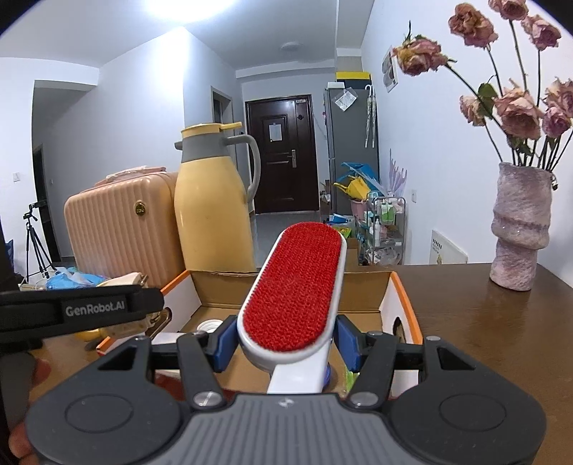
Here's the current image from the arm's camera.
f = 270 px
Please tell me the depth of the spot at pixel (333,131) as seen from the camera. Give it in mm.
About 2618 mm.
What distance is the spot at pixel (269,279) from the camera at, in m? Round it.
About 0.15 m.
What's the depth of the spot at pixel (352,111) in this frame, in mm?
About 2501 mm.
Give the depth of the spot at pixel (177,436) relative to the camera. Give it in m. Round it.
About 0.04 m.
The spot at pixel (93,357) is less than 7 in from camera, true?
No.
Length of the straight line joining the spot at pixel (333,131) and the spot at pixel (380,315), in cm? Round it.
About 270 cm.
